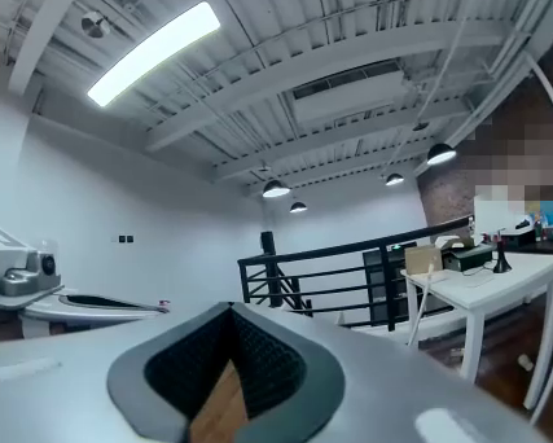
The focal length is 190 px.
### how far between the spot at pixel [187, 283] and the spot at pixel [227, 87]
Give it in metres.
A string stretched from the spot at pixel [187, 283] to the spot at pixel [227, 87] would measure 3.02 m.

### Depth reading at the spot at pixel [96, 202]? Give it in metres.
The range from the camera to the spot at pixel [96, 202] is 1.67 m.

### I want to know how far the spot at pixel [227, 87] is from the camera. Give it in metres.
In camera coordinates, the spot at pixel [227, 87] has a depth of 1.99 m.

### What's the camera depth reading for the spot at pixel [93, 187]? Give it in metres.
The distance from the camera to the spot at pixel [93, 187] is 1.65 m.

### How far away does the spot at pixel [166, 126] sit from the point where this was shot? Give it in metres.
The z-distance from the camera to the spot at pixel [166, 126] is 2.24 m.

